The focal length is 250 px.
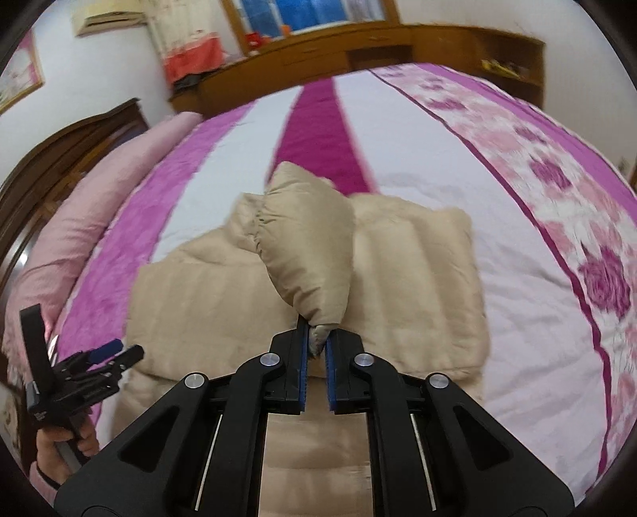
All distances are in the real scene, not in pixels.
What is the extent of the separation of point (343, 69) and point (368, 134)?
1675mm

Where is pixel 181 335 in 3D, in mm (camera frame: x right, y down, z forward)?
(-150, 91, 231)

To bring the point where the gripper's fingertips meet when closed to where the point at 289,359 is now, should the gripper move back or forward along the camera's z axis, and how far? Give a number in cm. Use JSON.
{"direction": "back", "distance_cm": 5.1}

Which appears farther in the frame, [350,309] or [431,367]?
[350,309]

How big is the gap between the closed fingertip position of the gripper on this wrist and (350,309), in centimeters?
7.7

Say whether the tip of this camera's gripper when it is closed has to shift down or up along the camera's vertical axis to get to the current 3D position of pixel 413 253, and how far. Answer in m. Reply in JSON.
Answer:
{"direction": "up", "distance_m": 0.037}

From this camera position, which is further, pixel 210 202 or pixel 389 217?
pixel 210 202

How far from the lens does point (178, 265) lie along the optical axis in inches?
11.25

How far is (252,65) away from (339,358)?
223.4 cm

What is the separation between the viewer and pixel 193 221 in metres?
0.46

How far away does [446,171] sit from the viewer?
1.068 ft

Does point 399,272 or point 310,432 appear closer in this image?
point 310,432

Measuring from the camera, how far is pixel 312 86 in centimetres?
105.0

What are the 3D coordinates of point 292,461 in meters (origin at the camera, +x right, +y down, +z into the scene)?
(-0.018, 0.166, 0.141)

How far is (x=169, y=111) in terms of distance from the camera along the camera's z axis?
168.9 cm

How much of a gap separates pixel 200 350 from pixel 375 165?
373 mm

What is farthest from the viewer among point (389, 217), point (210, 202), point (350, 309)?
point (210, 202)

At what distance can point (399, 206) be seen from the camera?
270mm

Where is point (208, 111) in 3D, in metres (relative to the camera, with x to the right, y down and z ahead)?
(-0.998, -1.332, 1.810)

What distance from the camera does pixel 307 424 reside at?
16.3 cm

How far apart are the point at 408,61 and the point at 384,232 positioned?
2207 mm

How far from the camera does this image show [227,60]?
1.56 metres

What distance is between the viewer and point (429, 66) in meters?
0.94

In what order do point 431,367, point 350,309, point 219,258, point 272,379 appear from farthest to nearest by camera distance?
point 219,258, point 350,309, point 431,367, point 272,379

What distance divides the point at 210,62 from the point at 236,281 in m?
2.31

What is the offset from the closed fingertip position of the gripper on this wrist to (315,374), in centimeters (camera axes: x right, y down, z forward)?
(-0.1, 5.8, 4.6)

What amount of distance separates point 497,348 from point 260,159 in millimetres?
578
